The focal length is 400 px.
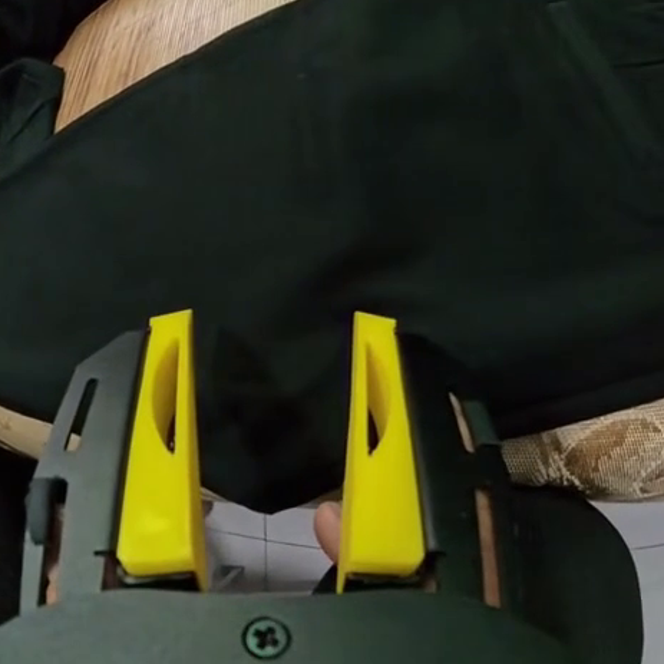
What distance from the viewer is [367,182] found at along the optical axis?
0.22m

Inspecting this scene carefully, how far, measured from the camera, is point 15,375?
0.967ft

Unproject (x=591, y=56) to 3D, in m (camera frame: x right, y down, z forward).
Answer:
(0.166, -0.166, 0.187)

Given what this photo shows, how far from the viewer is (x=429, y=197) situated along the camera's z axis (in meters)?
0.21

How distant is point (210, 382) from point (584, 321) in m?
0.20

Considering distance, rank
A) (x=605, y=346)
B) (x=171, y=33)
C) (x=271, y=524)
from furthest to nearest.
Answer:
(x=271, y=524), (x=171, y=33), (x=605, y=346)

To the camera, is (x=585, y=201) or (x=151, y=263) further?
(x=151, y=263)

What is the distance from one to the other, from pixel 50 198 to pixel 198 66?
0.653 ft

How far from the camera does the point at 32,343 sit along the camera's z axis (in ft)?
0.97

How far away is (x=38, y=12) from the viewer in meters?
0.39

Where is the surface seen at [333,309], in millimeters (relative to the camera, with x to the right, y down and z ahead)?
(1, -12, 212)

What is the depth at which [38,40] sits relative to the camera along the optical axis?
0.42 metres

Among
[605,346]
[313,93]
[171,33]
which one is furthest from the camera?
[171,33]

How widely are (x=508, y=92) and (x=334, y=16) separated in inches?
5.79

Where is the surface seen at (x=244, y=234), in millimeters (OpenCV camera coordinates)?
(-53, -61, 240)

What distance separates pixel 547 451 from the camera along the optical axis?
18.1 centimetres

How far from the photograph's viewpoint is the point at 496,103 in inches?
7.97

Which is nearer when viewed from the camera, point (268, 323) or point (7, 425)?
point (268, 323)

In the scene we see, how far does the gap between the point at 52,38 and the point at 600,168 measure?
2.422 ft

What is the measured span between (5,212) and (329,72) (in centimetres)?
40.5

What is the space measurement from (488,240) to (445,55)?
0.13 m

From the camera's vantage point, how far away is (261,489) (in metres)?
0.21

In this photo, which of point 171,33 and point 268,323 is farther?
point 171,33
